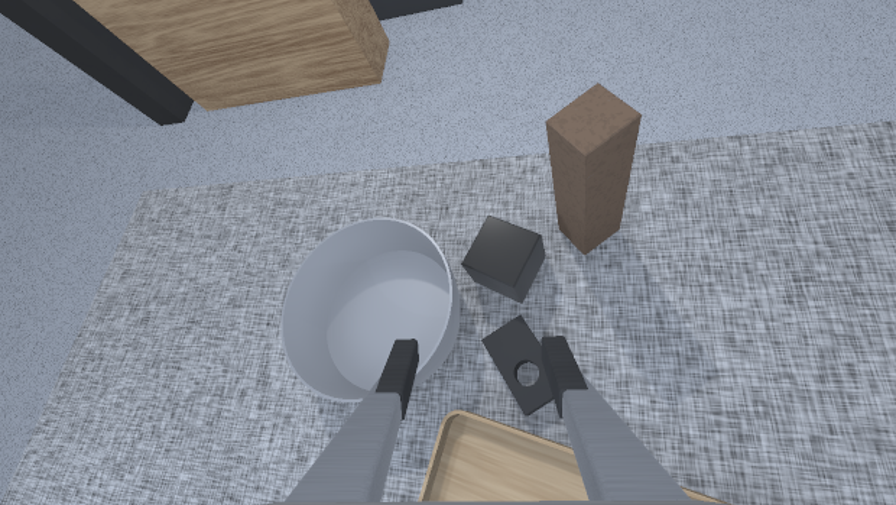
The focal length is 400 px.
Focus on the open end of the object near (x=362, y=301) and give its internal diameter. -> 14.1 cm
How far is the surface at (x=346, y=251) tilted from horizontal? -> 81°
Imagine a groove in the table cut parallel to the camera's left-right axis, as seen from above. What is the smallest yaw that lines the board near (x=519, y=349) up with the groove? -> 61°
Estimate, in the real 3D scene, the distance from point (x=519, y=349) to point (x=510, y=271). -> 6.0 cm
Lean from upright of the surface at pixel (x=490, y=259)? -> 90°
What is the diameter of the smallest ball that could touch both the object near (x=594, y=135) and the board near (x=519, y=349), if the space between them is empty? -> 7.4 cm
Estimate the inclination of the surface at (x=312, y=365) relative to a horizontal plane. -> 81°
